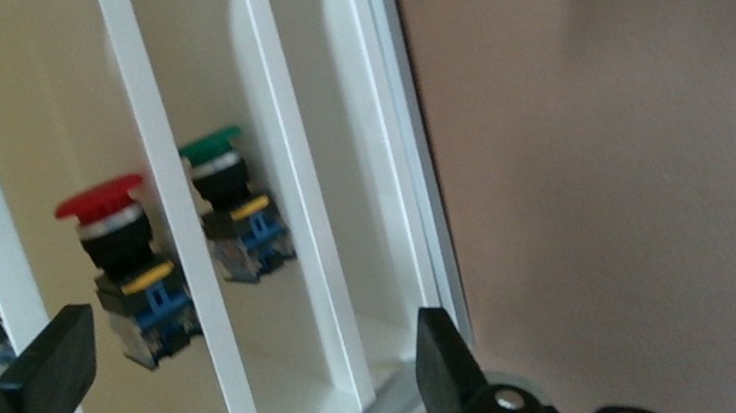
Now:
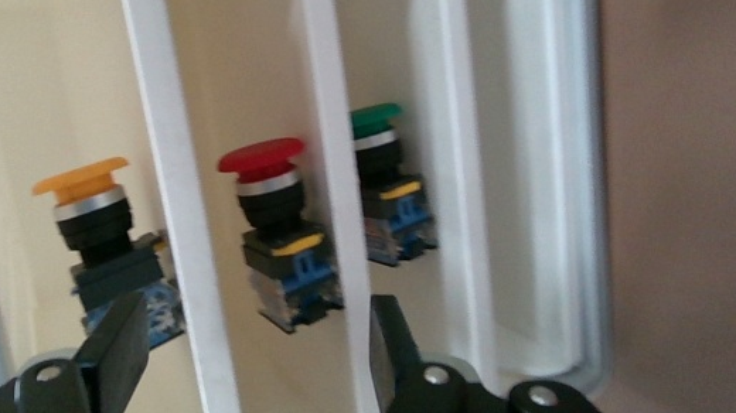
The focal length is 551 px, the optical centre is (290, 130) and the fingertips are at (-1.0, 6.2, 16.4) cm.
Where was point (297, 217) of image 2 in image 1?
[147, 251]
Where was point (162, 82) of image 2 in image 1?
out of view
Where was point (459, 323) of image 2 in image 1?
[328, 324]
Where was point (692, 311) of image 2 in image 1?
[522, 269]
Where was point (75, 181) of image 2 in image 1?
out of view
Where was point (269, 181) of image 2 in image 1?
[109, 220]
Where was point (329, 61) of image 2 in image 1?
[147, 93]
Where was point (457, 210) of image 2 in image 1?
[304, 217]
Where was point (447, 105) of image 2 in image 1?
[277, 119]
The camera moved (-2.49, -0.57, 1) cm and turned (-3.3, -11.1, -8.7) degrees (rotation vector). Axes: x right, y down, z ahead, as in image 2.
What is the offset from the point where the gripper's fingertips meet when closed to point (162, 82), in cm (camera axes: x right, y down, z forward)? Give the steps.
Match in image 1: out of view, so can't triangulate
Depth by eye ≈ 16.6 cm
Right of the camera = (x − centre x) × depth ÷ focal length = (162 − 290) × 16.6 ÷ 551 = -3.9 cm
Down from the camera = (y − centre y) × depth ÷ focal length = (82 − 130) × 16.6 ÷ 551 = -1.4 cm
Offset = (right, down, depth) − fingertips = (-3.9, -1.4, 16.6) − (-1.0, 6.2, 16.4) = (-2.9, -7.6, 0.2) cm
Between the fingers? no
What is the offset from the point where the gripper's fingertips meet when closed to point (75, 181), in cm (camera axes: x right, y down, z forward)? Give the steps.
Match in image 1: out of view, so can't triangulate
Depth by eye ≈ 21.5 cm
Right of the camera = (x − centre x) × depth ÷ focal length = (75 − 290) × 21.5 ÷ 551 = -8.4 cm
Down from the camera = (y − centre y) × depth ÷ focal length = (181 − 130) × 21.5 ÷ 551 = 2.0 cm
Offset = (right, down, depth) − fingertips = (-8.4, 2.0, 21.5) − (-1.0, 6.2, 16.4) = (-7.4, -4.2, 5.1) cm
Between the fingers? no
